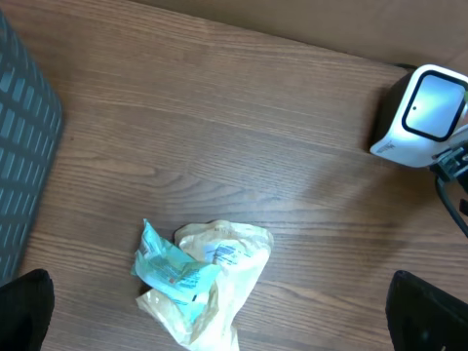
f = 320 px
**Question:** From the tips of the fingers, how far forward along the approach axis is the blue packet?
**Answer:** 210 mm in the pointing direction.

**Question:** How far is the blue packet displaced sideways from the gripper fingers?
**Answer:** Roughly 39 mm left for the blue packet.

